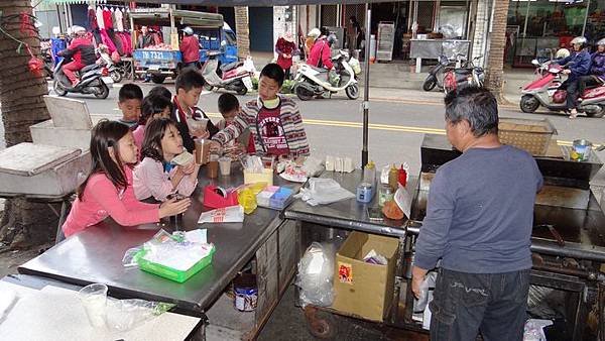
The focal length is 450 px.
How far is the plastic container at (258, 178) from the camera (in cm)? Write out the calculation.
Edge pixels: (243, 177), (273, 177)
Physical size ≈ 19.8 cm
Size in pixels = 273 - 243 = 30 px
Distance = focal length * physical size / size in pixels = 450 * 19.8 / 30 = 297.0 cm
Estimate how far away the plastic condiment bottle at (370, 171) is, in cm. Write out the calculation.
Edge pixels: (372, 161), (372, 185)
Physical size ≈ 16.8 cm
Size in pixels = 185 - 161 = 24 px
Distance = focal length * physical size / size in pixels = 450 * 16.8 / 24 = 315.0 cm
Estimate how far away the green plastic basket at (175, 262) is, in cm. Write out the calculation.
Edge pixels: (135, 259), (212, 259)
Physical size ≈ 33.5 cm
Size in pixels = 212 - 135 = 77 px
Distance = focal length * physical size / size in pixels = 450 * 33.5 / 77 = 195.8 cm
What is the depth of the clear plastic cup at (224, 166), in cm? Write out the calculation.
Edge pixels: (224, 156), (224, 175)
Physical size ≈ 13.8 cm
Size in pixels = 175 - 156 = 19 px
Distance = focal length * physical size / size in pixels = 450 * 13.8 / 19 = 326.8 cm
